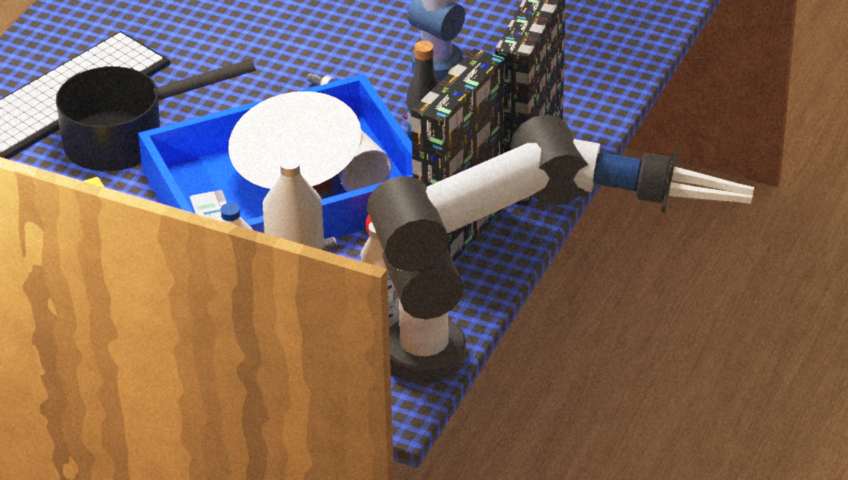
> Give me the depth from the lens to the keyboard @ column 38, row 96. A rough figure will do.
About 4.5 metres.
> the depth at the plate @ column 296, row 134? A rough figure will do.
It's roughly 4.3 metres from the lens.
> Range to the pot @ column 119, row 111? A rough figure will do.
Close to 4.4 metres.
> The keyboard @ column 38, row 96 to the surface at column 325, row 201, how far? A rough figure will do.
0.6 metres
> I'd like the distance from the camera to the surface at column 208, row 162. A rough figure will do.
It's roughly 4.3 metres from the lens.
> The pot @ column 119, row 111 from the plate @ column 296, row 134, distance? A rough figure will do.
0.4 metres or so.
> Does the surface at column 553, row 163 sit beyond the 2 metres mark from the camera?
Yes.
